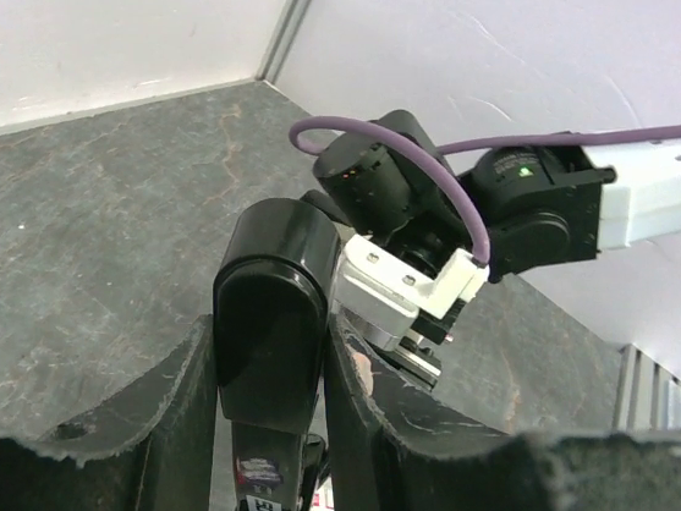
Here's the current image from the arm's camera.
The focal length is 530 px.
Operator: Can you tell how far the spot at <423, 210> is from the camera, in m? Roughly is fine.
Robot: 0.33 meters
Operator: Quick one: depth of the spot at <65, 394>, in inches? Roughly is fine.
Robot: 14 inches
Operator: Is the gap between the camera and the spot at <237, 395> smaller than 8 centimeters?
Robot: no
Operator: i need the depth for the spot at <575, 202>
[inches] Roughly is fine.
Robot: 12 inches
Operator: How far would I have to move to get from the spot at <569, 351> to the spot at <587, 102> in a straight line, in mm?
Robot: 332 millimeters
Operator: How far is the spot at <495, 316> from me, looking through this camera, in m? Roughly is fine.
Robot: 0.72 meters
